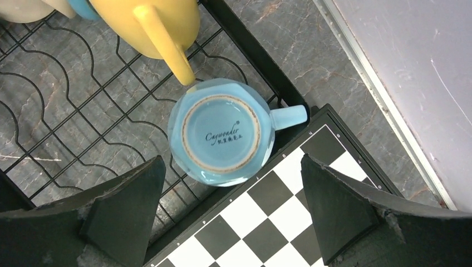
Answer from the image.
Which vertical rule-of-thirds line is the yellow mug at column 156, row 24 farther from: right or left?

right

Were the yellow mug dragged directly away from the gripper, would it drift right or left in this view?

left

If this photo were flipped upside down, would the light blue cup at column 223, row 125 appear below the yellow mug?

no

